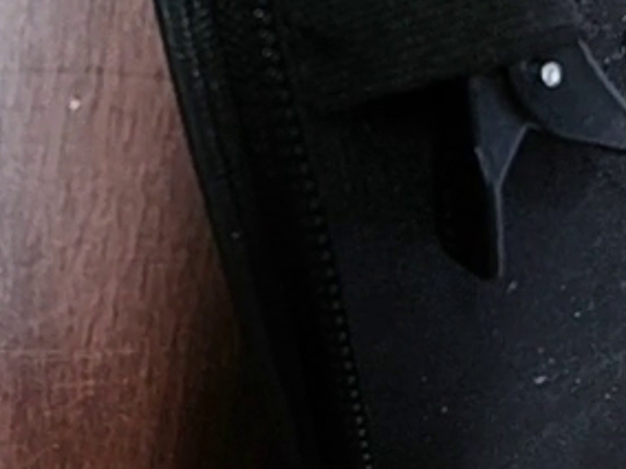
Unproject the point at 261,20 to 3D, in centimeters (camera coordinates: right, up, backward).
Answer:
(-0.5, 2.2, -7.4)

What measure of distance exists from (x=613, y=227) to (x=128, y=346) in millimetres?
63

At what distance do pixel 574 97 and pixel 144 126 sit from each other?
0.05 m

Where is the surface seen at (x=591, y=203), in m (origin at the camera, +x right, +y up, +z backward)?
(0.036, 0.004, -0.091)

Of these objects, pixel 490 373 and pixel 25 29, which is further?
pixel 490 373

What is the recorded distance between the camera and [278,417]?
3.56 inches

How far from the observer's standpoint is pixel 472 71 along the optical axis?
0.230 feet

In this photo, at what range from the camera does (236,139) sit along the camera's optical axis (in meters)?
0.08

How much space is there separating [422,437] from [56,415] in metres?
0.05

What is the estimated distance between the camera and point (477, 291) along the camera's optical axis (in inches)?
3.60

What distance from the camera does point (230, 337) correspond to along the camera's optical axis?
0.09 meters

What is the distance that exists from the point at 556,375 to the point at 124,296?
0.191ft

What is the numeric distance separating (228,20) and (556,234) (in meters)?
0.05

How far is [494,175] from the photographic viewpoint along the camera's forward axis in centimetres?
8.1

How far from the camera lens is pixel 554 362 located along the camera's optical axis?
0.321 ft

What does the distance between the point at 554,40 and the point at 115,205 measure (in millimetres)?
49

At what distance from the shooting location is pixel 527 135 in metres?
0.09

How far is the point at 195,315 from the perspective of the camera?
0.09m

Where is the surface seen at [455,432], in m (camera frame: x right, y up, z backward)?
(0.019, -0.027, -0.097)
